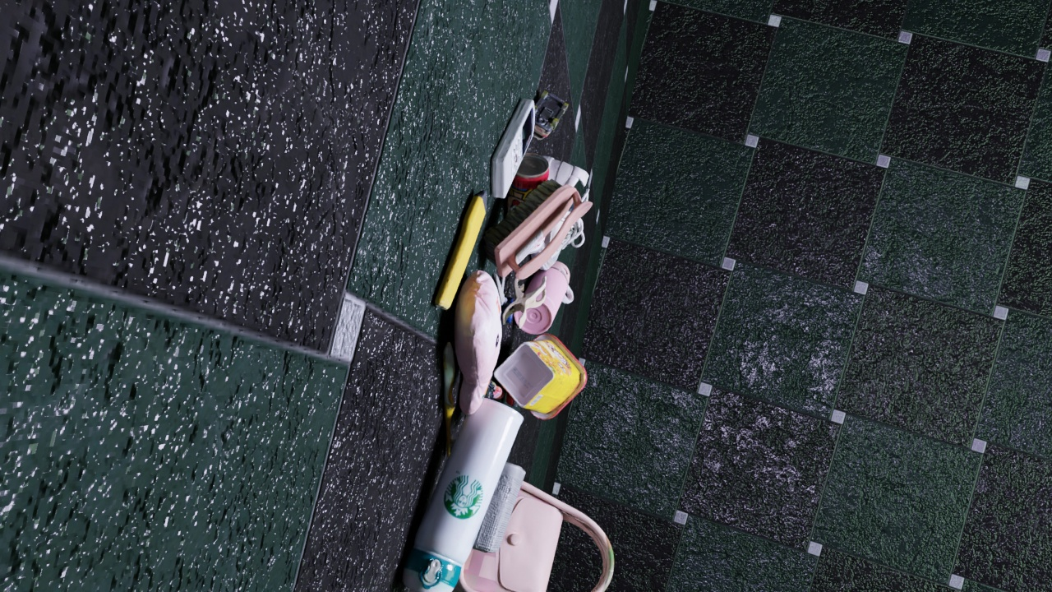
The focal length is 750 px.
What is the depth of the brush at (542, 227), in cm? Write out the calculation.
Edges: (500, 277), (590, 200)
Actual size across the view ≈ 14.6 cm
Size in the image = √((590 - 500)² + (277 - 200)²) = 118 px
Distance from the camera = focal length · actual size / size in the image = 750 · 14.6 / 118 = 92.8 cm
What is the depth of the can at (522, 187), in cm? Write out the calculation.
Edges: (536, 154), (507, 217)
Actual size across the view ≈ 9.3 cm
Size in the image = √((536 - 507)² + (217 - 154)²) = 69 px
Distance from the camera = focal length · actual size / size in the image = 750 · 9.3 / 69 = 101.1 cm
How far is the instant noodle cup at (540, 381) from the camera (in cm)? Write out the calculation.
Edges: (515, 349), (569, 403)
Actual size across the view ≈ 12.1 cm
Size in the image = √((569 - 515)² + (403 - 349)²) = 76 px
Distance from the camera = focal length · actual size / size in the image = 750 · 12.1 / 76 = 119.4 cm
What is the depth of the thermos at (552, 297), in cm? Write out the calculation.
Edges: (569, 269), (519, 328)
Actual size across the view ≈ 13.5 cm
Size in the image = √((569 - 519)² + (328 - 269)²) = 77 px
Distance from the camera = focal length · actual size / size in the image = 750 · 13.5 / 77 = 131.5 cm
